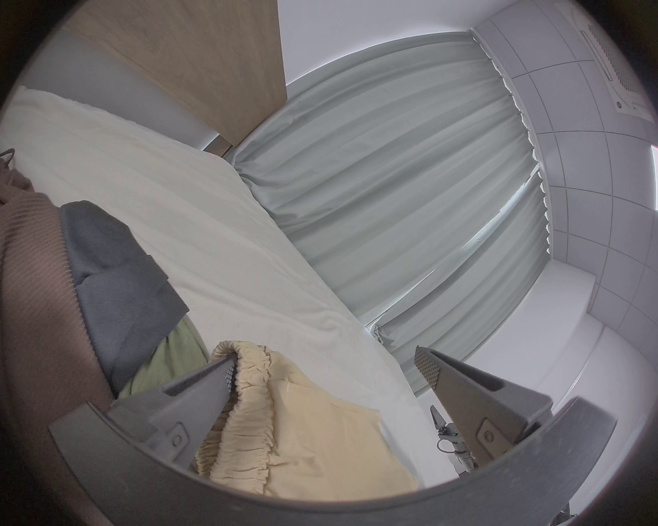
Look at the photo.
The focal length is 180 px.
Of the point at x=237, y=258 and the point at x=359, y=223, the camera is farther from the point at x=359, y=223.
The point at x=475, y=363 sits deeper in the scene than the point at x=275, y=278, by 995 millimetres.
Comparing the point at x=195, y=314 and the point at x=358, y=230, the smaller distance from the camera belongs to the point at x=195, y=314.
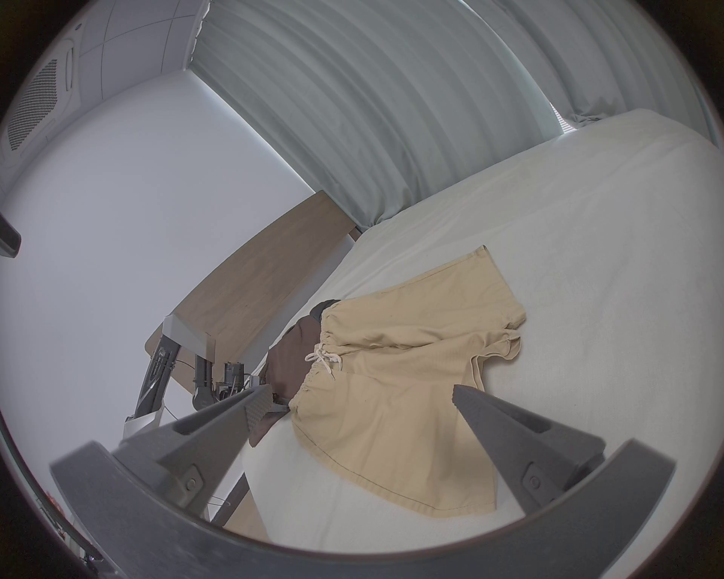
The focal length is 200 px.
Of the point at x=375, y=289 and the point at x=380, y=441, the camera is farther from the point at x=375, y=289.
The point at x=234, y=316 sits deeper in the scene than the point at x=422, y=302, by 492 millimetres.
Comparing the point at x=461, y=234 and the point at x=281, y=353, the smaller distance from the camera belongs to the point at x=461, y=234.
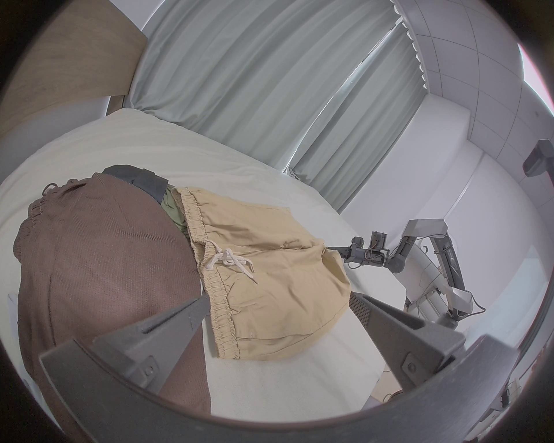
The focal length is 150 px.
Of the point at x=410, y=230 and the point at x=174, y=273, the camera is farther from the point at x=410, y=230.
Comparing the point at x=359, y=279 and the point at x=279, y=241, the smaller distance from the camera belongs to the point at x=279, y=241.
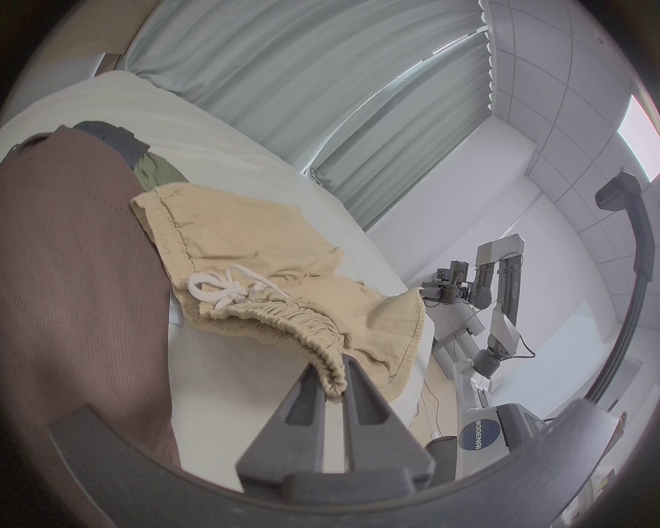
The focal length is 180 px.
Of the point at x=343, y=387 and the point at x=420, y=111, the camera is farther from the point at x=420, y=111.
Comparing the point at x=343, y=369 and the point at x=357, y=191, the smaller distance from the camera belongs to the point at x=343, y=369.
